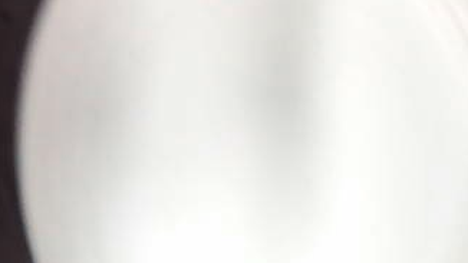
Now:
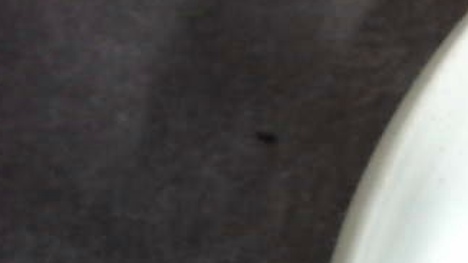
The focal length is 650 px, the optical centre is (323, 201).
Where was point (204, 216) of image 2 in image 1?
out of view
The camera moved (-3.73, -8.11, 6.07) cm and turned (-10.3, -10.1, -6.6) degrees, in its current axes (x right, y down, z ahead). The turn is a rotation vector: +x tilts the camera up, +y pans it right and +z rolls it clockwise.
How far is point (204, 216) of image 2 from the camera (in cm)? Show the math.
Same point in image 1: out of view, so can't triangulate
Estimated depth ≈ 12.1 cm
